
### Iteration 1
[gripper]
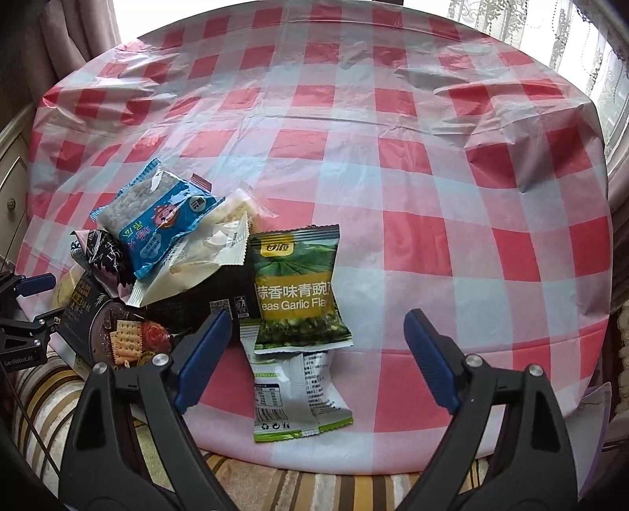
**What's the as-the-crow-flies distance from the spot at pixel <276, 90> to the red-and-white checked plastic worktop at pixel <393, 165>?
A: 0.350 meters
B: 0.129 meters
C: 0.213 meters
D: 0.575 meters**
C

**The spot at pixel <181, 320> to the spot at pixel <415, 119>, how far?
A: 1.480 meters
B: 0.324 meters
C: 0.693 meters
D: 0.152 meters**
B

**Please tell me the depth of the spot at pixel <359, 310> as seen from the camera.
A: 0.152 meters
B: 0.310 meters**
A

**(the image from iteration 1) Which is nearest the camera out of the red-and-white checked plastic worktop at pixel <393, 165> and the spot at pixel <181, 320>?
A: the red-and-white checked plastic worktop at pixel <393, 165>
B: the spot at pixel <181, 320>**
B

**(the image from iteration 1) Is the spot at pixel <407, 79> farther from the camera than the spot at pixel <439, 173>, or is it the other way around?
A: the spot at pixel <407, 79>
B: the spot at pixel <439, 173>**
A


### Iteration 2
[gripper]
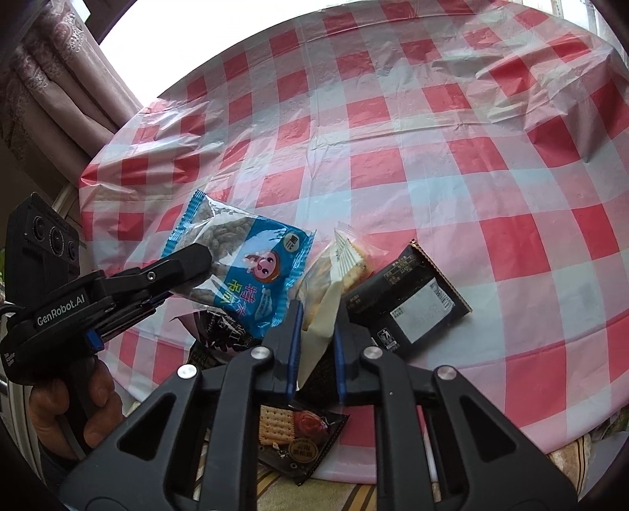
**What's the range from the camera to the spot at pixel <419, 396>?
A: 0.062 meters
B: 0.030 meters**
A

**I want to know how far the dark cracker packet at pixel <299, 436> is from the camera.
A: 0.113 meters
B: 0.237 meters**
A

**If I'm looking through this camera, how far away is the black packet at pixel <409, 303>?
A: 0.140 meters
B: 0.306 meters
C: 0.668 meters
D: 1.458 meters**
A

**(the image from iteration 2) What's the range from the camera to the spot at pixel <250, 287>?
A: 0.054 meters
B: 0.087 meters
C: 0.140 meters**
C


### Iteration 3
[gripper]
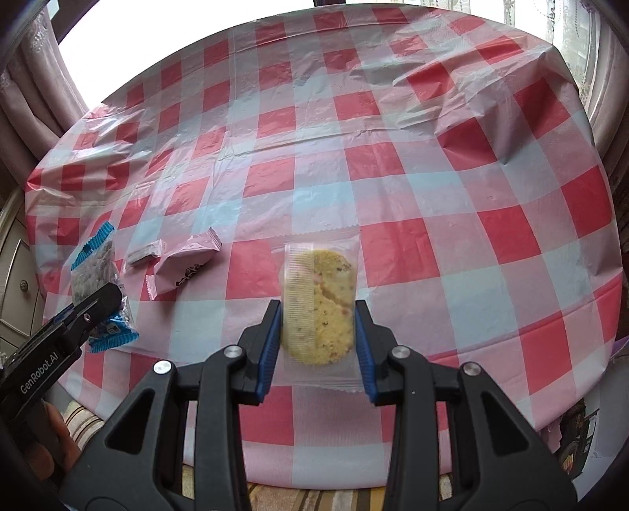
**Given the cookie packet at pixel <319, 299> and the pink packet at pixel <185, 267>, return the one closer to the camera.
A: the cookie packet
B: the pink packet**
A

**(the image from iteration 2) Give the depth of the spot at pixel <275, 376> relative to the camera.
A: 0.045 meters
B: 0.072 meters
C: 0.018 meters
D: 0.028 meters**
B

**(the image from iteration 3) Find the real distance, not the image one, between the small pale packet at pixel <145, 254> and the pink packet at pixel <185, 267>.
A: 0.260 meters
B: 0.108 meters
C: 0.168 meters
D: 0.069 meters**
D

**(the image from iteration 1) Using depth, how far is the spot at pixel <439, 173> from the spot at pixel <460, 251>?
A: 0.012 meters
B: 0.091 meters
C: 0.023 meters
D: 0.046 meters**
B

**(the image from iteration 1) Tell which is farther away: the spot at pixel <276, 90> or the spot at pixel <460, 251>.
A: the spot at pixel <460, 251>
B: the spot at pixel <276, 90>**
B

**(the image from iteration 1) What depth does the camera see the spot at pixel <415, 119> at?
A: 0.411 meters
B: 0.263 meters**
B

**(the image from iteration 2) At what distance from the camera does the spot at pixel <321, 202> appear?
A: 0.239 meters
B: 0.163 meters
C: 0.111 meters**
A

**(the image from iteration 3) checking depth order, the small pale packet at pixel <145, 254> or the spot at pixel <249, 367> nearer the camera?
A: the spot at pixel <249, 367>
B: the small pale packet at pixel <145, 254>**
A

